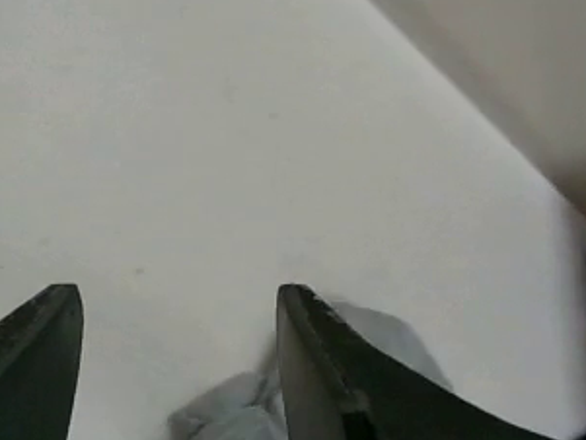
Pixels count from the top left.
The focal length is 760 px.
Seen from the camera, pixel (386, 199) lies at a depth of 23.2 inches.
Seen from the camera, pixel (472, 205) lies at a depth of 27.5 inches.
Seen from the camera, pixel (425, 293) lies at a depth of 23.2 inches.
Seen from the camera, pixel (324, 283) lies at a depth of 19.5 inches.
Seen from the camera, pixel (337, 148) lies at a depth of 22.0 inches.
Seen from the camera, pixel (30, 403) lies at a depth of 4.3 inches.
